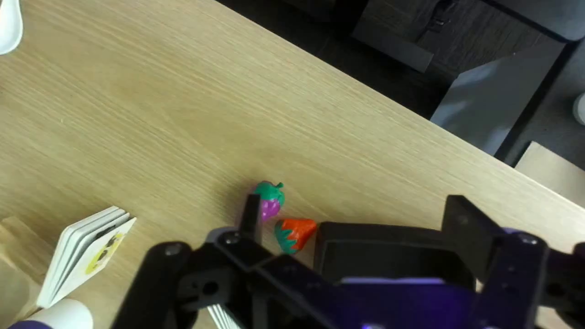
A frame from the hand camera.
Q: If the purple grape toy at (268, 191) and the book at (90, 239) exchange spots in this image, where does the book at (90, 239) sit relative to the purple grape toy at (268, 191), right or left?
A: right
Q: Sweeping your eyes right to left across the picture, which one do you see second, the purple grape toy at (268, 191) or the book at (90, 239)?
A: the book
